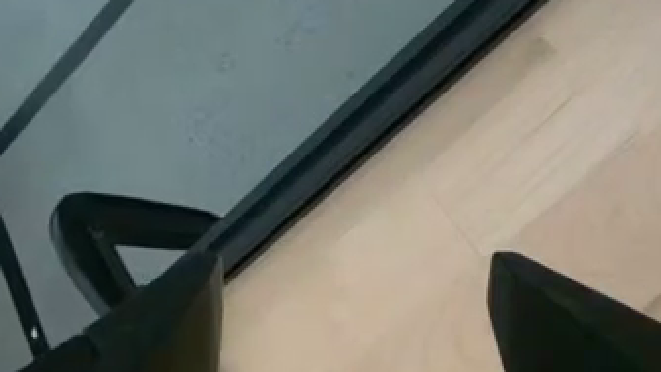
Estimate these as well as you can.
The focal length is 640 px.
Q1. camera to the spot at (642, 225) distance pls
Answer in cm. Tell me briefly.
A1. The spot at (642, 225) has a depth from the camera of 23.2 centimeters.

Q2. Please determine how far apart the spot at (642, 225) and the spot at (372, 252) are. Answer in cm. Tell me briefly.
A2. The Euclidean distance from the spot at (642, 225) to the spot at (372, 252) measures 10.7 centimeters.

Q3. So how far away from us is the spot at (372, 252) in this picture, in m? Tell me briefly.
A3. The spot at (372, 252) lies at roughly 0.281 meters from the camera.

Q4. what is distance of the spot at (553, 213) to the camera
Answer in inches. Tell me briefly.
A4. Along the camera's viewing axis, the spot at (553, 213) is 9.7 inches out.

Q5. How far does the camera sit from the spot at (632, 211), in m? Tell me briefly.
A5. Measured from the camera, the spot at (632, 211) is 0.234 meters away.

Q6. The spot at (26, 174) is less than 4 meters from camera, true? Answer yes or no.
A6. Yes

